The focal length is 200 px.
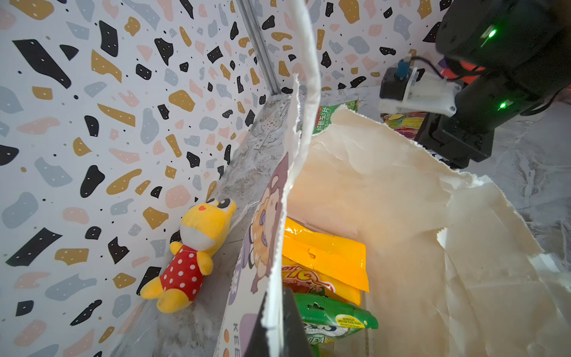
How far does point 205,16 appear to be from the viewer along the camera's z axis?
48.0cm

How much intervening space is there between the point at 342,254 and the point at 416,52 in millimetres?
578

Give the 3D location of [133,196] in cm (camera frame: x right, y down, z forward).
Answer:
(-29.0, 1.4, 38.9)

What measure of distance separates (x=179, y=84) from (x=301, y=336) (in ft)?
1.692

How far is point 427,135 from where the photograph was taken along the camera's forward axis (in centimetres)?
25.1

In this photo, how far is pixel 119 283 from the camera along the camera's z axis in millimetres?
383

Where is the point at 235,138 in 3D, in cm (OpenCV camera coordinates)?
(-14.3, -14.3, 61.6)

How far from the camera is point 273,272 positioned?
7.2cm

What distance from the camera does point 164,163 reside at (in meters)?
0.435

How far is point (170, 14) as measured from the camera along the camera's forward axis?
16.14 inches

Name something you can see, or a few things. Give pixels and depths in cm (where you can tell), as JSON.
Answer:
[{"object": "red dotted dress", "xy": [191, 256], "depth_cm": 36.0}, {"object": "white paper carrier bag", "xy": [386, 201]}]

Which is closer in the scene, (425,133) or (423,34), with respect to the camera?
(425,133)

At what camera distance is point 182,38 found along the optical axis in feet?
1.434

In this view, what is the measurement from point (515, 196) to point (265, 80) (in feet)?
2.266

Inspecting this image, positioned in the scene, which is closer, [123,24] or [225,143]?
[123,24]

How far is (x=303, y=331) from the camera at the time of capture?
6.8cm

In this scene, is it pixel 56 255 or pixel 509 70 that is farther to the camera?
pixel 56 255

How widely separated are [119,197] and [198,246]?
171mm
